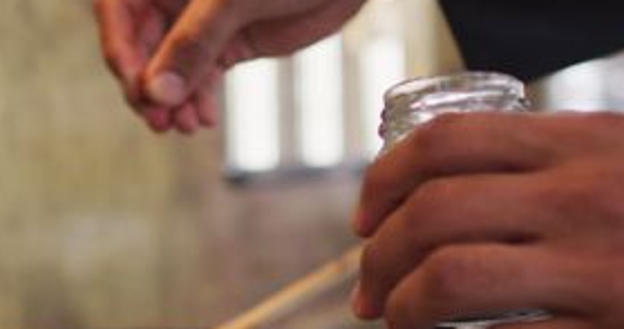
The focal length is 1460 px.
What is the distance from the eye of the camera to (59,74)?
1509mm

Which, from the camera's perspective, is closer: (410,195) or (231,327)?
(410,195)

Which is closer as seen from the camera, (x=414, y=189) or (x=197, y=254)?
(x=414, y=189)

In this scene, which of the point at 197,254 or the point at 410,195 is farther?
the point at 197,254

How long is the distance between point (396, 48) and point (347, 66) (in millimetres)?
200

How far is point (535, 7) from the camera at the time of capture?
1.09 metres

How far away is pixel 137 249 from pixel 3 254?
0.93ft

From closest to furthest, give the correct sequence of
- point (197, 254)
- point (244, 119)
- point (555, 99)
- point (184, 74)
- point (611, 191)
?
point (611, 191), point (184, 74), point (197, 254), point (244, 119), point (555, 99)

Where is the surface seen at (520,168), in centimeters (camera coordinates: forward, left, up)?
(54, -8, 0)

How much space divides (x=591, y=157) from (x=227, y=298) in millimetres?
1415

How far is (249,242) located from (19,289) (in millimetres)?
601

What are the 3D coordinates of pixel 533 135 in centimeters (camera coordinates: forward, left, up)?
(54, -8, 1)

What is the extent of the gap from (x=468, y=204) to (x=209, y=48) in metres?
0.51

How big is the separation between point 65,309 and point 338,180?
3.17 feet

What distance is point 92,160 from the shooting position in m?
1.58

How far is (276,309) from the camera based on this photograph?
1.22 metres

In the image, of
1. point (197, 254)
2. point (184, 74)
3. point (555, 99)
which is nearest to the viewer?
point (184, 74)

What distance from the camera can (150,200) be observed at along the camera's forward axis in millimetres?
1709

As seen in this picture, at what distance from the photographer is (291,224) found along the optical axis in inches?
85.6

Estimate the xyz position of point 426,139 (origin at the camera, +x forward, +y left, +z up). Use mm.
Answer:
(548, -43, 9)

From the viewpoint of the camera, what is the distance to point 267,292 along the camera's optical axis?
2054 mm

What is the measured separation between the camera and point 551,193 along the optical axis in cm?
52

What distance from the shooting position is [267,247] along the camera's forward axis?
207cm
